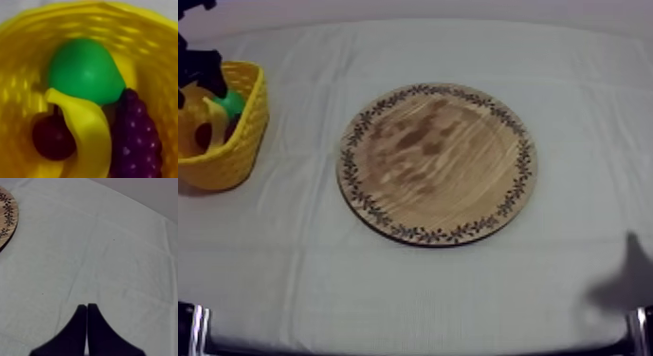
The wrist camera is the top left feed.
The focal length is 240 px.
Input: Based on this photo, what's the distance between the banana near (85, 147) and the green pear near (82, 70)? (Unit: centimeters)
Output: 7.4 cm.
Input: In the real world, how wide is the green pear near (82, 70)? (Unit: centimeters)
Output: 7.7 cm.
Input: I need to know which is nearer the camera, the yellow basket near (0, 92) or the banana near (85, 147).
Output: The yellow basket.
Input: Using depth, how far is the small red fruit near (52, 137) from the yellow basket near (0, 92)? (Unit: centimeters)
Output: 7.0 cm.
